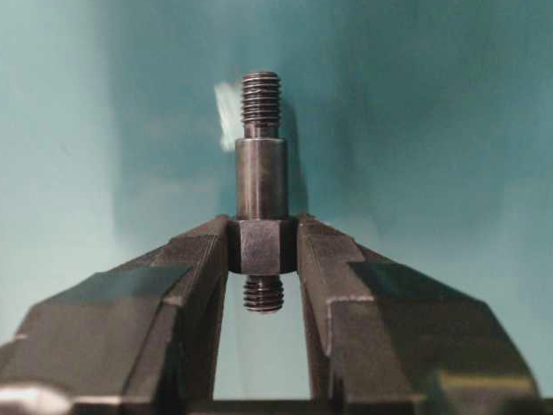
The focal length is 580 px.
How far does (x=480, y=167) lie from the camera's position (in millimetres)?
176

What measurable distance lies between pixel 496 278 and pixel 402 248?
0.033 meters

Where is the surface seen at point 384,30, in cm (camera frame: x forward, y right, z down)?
(16.4, 3.1, -5.0)

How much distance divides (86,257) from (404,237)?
0.101m

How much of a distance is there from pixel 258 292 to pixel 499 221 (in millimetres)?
82

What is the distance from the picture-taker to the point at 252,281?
0.507ft

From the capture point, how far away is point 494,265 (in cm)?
18.5

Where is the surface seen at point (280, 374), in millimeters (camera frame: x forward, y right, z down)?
(191, 1, 56)

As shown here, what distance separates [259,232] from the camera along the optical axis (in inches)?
5.90

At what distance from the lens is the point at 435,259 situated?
0.603 feet

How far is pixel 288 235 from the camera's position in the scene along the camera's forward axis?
0.498ft

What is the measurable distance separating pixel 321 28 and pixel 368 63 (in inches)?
0.66

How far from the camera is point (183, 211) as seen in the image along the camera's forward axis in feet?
0.581

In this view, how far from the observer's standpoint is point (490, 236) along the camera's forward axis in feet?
0.598

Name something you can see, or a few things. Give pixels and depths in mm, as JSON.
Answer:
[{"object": "shaft", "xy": [261, 207], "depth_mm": 153}]
